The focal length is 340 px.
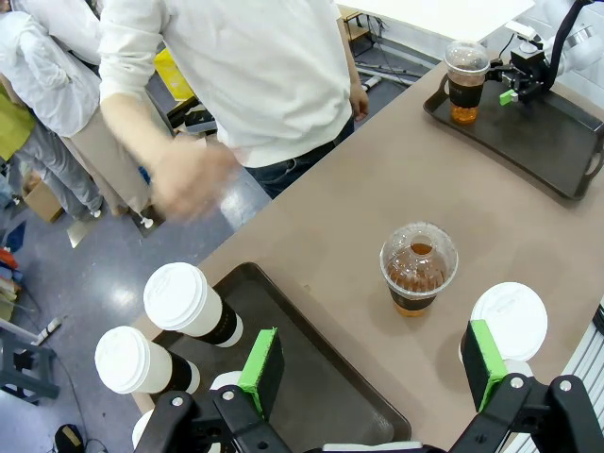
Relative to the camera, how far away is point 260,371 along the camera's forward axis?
0.105 metres

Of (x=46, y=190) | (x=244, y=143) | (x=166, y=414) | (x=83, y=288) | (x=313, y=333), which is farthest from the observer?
(x=46, y=190)

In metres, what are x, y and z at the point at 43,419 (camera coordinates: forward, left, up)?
(1.430, 1.585, -1.155)

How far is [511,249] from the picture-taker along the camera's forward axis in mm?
494

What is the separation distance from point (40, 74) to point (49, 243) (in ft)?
5.438

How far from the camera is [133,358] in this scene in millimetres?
374

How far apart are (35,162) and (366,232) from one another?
2.147m

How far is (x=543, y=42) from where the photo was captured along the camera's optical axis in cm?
50.7

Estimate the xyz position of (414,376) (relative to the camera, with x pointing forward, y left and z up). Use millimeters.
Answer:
(443, -162, -207)

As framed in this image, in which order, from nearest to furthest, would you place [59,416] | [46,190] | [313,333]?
[313,333], [59,416], [46,190]

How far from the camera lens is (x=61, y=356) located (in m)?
1.638

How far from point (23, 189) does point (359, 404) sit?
287.4cm

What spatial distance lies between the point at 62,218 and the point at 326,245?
2.613 m

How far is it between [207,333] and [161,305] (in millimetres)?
83

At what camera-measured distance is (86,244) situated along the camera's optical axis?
205.7 centimetres

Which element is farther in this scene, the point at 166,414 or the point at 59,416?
the point at 59,416

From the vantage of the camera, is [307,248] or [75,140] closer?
[307,248]

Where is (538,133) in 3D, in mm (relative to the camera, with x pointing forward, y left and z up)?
(589, -506, 210)

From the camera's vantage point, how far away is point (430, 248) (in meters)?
0.359

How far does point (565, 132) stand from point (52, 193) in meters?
2.973

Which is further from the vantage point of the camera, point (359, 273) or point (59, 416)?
point (59, 416)

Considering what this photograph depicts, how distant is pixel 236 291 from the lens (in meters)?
0.581

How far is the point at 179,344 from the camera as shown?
553 millimetres
